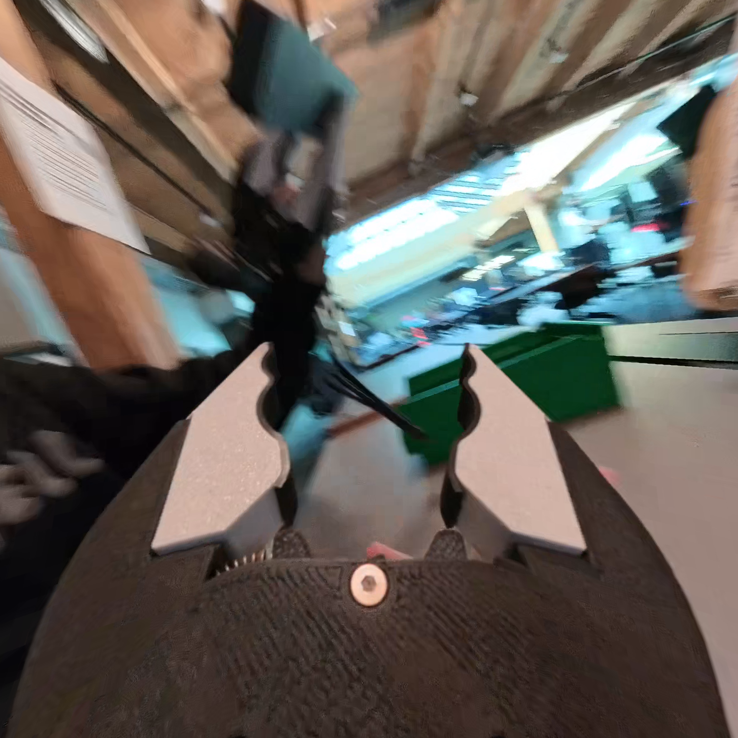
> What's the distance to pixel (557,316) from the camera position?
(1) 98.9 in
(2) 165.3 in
2
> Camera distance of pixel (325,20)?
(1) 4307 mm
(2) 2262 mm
2
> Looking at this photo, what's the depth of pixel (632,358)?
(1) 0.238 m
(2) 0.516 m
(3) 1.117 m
2
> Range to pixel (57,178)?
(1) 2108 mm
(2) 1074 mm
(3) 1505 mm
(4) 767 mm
4
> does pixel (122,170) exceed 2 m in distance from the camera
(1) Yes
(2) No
1
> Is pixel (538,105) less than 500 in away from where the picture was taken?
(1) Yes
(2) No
1
